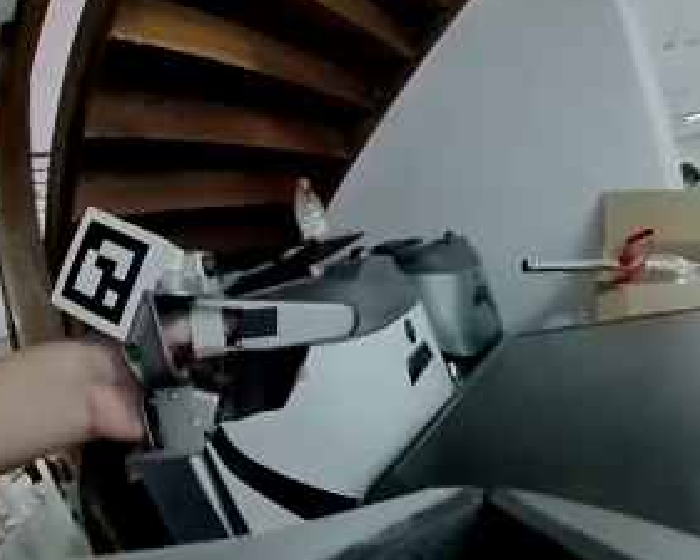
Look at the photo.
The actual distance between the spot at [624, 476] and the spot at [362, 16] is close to 160.1 cm.
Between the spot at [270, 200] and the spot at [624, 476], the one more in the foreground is the spot at [624, 476].
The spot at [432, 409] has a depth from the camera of 72.9 cm.
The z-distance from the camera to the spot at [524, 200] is 152.9 cm.
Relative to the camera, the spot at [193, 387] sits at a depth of 23.8 cm.
